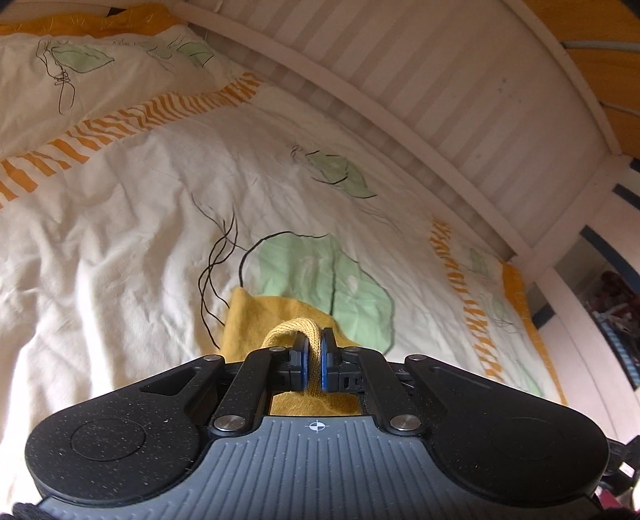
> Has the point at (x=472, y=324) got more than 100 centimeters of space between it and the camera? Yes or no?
no
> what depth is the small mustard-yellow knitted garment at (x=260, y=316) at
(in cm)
29.6 centimeters
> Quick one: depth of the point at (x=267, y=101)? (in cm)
82.1 centimeters
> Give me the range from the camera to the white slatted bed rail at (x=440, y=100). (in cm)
88.0 centimeters
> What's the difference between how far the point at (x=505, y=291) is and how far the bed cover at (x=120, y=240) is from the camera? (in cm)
74.3 centimeters
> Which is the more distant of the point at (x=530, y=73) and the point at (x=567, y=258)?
the point at (x=567, y=258)
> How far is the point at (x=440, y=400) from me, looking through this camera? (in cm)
6.8 centimeters
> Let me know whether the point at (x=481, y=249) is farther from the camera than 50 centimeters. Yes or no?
yes
